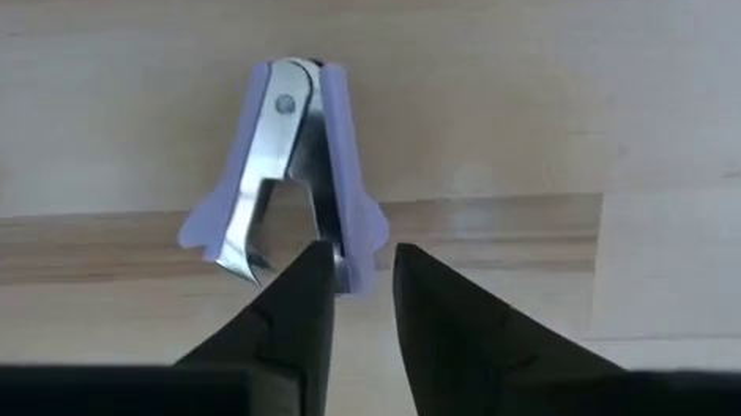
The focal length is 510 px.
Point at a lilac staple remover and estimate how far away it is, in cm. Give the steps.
Position in the image: (295, 142)
Edge pixels: (232, 145), (382, 212)
Size in the image = sqrt((382 - 232)^2 + (212 - 145)^2) = 164 px
Physical size: about 3.8 cm
Distance = focal length * physical size / size in the image = 510 * 3.8 / 164 = 11.8 cm
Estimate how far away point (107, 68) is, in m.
0.122
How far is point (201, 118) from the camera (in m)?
0.125
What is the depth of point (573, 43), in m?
0.117
